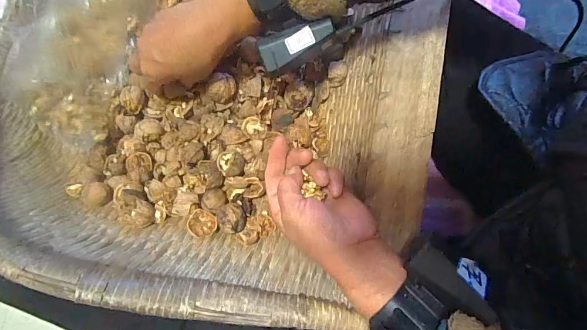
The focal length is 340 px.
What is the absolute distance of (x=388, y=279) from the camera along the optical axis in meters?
0.256

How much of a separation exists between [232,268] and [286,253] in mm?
53

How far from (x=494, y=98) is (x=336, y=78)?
0.151 m

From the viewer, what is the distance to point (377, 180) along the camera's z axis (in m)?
0.312

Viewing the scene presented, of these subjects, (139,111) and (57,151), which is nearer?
(139,111)

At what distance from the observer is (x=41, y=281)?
0.283m

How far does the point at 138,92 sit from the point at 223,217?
7.32 inches

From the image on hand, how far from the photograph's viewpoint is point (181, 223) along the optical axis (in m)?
0.365

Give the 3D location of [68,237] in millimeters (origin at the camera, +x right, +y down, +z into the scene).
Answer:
(-232, 75, 349)

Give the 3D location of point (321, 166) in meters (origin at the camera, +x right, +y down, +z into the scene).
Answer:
(0.024, 0.002, 0.289)

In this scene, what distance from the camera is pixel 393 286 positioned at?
0.254 meters

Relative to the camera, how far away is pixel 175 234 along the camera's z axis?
0.357 meters

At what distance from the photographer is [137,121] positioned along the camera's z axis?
40.6cm

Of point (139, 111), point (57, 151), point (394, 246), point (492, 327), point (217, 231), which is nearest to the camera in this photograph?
point (492, 327)

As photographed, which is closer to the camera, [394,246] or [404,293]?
[404,293]

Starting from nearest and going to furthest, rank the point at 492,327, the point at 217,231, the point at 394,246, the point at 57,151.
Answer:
the point at 492,327, the point at 394,246, the point at 217,231, the point at 57,151

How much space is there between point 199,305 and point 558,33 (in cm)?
59.0

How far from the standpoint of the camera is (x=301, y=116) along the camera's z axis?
0.360 m

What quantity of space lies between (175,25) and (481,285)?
316 mm

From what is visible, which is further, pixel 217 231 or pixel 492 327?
pixel 217 231

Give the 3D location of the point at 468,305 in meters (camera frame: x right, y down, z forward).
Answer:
(0.123, 0.098, 0.238)

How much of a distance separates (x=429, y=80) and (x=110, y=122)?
0.370m

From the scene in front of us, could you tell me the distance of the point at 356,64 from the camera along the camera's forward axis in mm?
350
